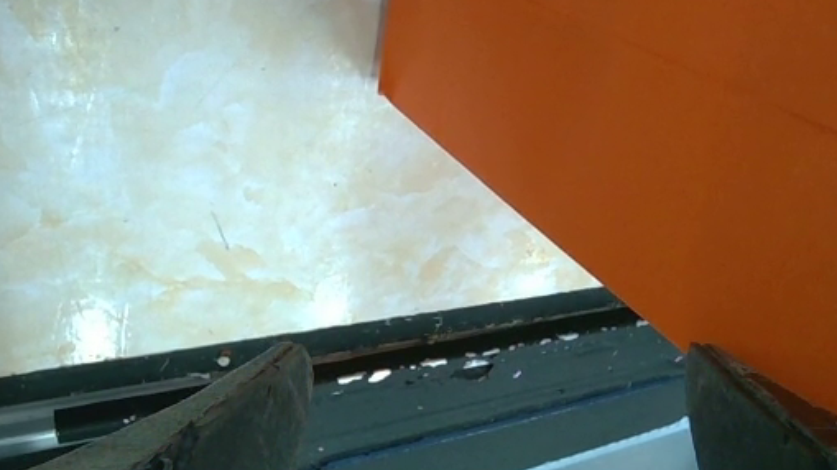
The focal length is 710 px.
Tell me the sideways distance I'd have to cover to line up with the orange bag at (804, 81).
5.1 cm right.
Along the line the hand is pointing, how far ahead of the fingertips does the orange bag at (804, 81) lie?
1.7 cm.
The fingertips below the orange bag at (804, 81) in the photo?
Yes.
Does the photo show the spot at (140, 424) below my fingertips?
Yes.
